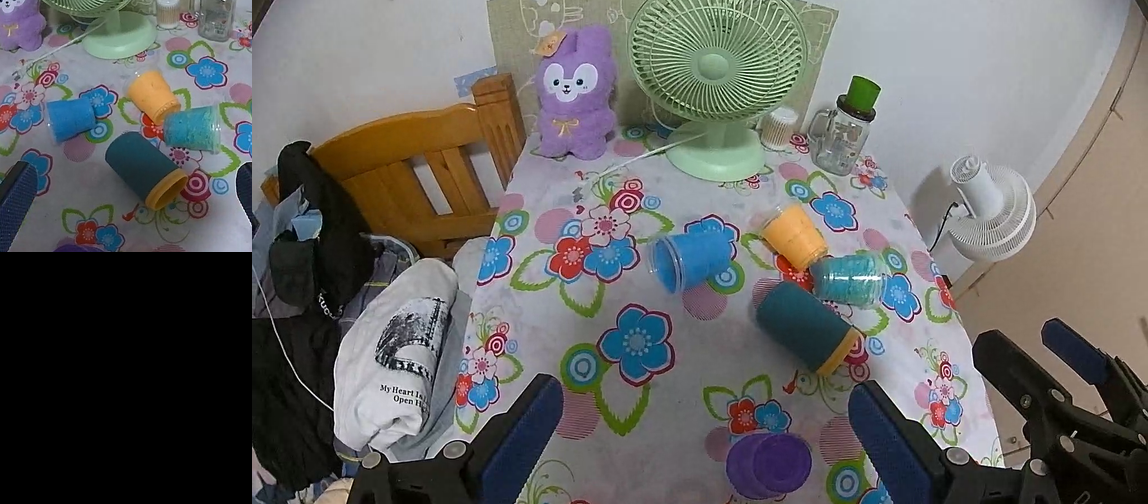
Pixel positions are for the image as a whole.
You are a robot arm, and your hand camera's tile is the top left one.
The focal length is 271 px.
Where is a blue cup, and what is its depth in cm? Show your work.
Location: (70, 119)
Endpoints: (49, 124), (94, 111)
Span in the image = sqrt((94 - 49)^2 + (124 - 111)^2) = 47 px
Actual span ≈ 7.3 cm
Distance from the camera = focal length * actual span / span in the image = 271 * 7.3 / 47 = 42.1 cm
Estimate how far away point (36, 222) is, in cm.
34.2
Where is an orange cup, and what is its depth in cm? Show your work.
Location: (154, 94)
Endpoints: (140, 110), (167, 84)
Span in the image = sqrt((167 - 140)^2 + (110 - 84)^2) = 37 px
Actual span ≈ 6.0 cm
Distance from the camera = focal length * actual span / span in the image = 271 * 6.0 / 37 = 43.9 cm
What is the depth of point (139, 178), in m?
0.332
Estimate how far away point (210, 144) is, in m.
0.364
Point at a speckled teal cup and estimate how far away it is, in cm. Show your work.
Location: (193, 127)
Endpoints: (163, 129), (219, 129)
Span in the image = 219 - 163 = 56 px
Actual span ≈ 8.0 cm
Distance from the camera = focal length * actual span / span in the image = 271 * 8.0 / 56 = 38.7 cm
